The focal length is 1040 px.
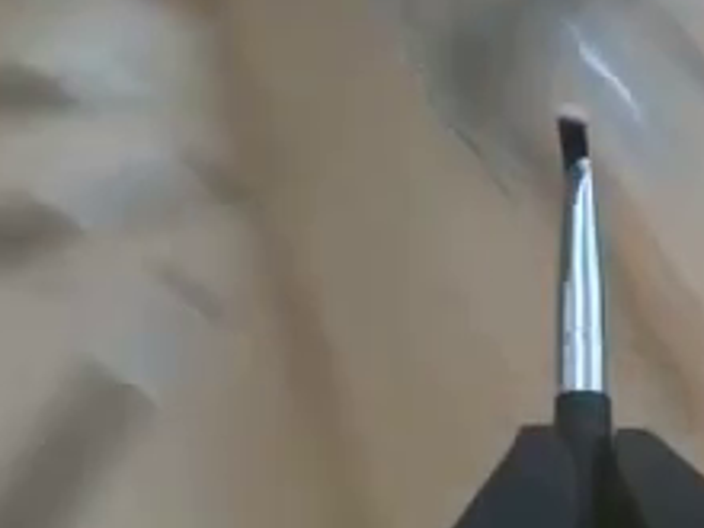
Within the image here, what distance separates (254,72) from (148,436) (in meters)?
0.155

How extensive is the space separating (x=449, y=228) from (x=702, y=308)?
0.072 m

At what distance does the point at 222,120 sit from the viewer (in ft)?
1.102

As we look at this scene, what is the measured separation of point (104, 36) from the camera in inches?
15.15

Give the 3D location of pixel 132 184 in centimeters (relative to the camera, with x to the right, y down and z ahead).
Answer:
(-6.3, -2.3, 31.6)

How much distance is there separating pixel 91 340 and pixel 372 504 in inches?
3.51

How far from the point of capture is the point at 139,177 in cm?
31.8

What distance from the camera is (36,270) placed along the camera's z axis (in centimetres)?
29.1

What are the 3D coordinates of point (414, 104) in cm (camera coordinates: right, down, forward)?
(2.1, -5.1, 33.3)

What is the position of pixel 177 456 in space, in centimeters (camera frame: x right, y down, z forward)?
(-3.8, 4.3, 23.5)

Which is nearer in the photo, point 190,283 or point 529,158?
point 190,283

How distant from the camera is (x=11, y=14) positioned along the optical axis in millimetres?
404

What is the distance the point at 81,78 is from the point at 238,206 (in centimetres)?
9.7

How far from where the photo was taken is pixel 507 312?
10.12 inches

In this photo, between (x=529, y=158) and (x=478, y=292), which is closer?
(x=478, y=292)

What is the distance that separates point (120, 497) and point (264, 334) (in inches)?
2.13

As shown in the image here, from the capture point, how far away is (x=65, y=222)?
306 millimetres

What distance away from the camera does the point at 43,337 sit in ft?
0.885

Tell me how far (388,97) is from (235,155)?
53mm

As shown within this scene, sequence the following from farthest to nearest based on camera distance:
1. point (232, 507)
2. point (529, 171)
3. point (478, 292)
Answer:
1. point (529, 171)
2. point (478, 292)
3. point (232, 507)

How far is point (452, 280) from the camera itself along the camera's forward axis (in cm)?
26.9

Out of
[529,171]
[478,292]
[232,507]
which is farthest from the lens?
[529,171]
